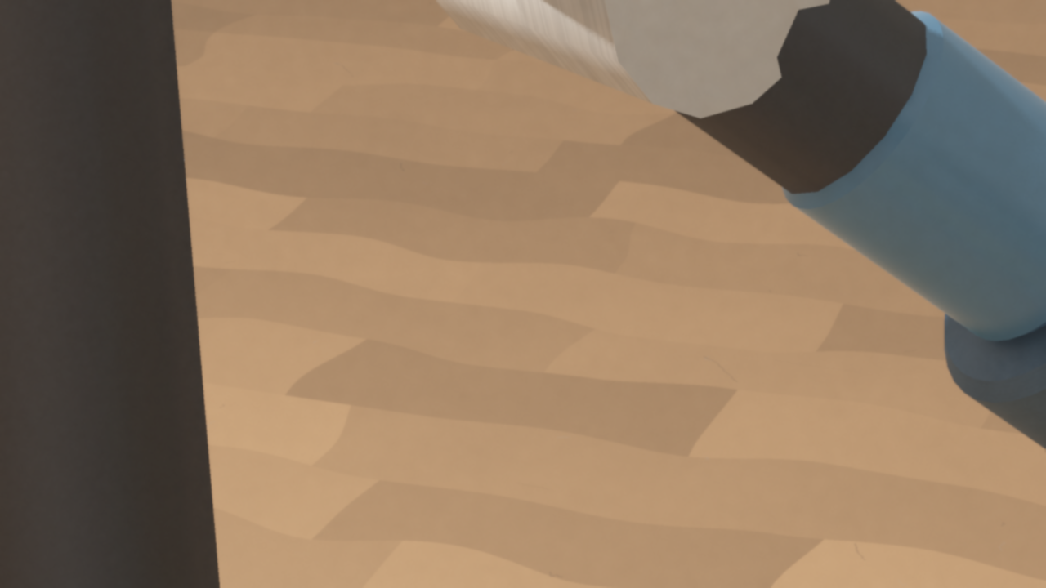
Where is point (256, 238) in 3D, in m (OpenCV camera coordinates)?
(-0.126, -0.026, 1.267)

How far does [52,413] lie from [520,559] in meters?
0.570

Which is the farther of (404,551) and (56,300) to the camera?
(404,551)

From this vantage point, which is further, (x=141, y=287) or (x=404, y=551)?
(x=404, y=551)

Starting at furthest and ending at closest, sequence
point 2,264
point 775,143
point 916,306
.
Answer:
point 916,306
point 775,143
point 2,264

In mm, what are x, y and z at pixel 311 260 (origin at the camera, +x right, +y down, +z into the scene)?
(-98, -15, 1239)

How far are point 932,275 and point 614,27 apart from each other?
114 millimetres

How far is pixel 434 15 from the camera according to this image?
1593 millimetres

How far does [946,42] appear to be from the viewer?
2.016 feet

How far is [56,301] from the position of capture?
401 mm

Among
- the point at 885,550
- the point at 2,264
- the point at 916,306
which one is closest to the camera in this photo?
the point at 2,264

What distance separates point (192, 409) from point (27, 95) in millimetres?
64

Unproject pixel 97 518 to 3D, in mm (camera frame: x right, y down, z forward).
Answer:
(-66, 35, 417)

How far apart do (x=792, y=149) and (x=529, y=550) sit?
0.392 meters

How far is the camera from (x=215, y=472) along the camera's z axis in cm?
103.9

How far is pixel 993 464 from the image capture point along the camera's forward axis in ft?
3.380

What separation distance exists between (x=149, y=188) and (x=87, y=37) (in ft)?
0.090

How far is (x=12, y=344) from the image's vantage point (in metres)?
0.403

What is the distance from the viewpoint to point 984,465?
1029mm

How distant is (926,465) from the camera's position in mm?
1030

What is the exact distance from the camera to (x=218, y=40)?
1558 mm

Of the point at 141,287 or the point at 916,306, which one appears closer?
the point at 141,287
